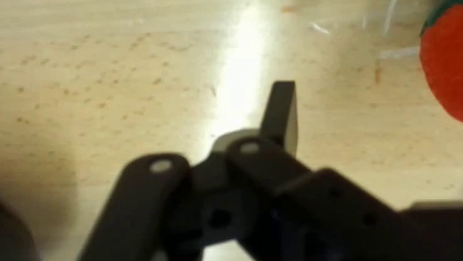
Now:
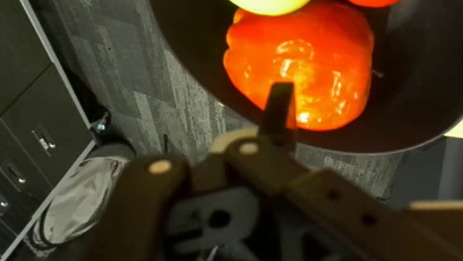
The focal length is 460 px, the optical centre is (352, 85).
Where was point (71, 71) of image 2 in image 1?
out of view
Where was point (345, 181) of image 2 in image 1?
on the gripper
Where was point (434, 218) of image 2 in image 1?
on the gripper
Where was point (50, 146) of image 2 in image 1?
out of view
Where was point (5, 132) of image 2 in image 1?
out of view
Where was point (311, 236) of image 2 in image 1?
on the gripper
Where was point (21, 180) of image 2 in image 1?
out of view
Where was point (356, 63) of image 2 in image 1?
out of view
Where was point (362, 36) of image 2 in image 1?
out of view
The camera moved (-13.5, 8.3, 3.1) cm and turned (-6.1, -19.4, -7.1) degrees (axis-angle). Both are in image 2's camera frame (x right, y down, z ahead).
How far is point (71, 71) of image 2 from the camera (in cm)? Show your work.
Same point in image 1: out of view, so can't triangulate
Depth by eye ≈ 208.4 cm
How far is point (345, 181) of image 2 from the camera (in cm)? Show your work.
Same point in image 1: it moves with the camera, so can't triangulate
Depth by eye ≈ 9.3 cm
